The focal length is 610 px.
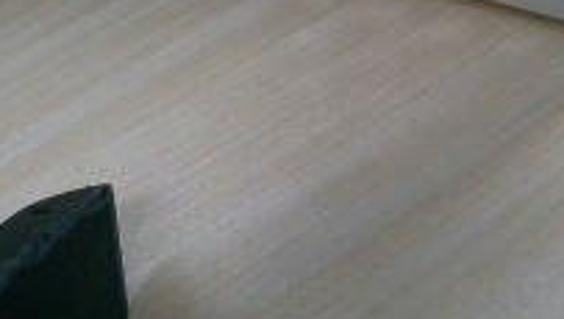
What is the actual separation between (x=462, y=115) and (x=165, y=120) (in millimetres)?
58

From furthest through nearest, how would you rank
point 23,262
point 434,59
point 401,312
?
point 434,59 > point 401,312 > point 23,262

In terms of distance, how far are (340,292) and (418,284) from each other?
0.044ft

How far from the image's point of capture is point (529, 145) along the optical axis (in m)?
0.110

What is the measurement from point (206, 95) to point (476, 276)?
2.44 inches

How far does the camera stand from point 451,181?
0.108 metres

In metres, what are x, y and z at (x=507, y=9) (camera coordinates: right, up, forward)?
(0.048, 0.032, 0.124)

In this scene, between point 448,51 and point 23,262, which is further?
point 448,51

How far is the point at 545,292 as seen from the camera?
0.097 m

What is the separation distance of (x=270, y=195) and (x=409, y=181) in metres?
0.026

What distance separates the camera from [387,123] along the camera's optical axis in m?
0.115

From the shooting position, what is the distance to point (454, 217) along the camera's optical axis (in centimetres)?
10.5

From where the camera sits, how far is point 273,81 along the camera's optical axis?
12.2cm

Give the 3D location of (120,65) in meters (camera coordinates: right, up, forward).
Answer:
(-0.032, 0.019, 0.128)

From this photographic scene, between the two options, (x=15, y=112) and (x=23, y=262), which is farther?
(x=15, y=112)

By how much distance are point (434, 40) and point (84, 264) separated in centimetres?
8.1

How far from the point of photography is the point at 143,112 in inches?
4.80

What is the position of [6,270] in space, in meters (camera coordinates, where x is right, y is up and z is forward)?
(-0.027, -0.011, 0.065)

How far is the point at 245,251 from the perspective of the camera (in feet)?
0.351

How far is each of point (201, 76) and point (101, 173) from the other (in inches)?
1.06

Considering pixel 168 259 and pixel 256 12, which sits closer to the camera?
pixel 168 259

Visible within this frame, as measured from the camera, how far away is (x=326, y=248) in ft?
0.346

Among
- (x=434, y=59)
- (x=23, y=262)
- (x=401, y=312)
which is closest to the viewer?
(x=23, y=262)
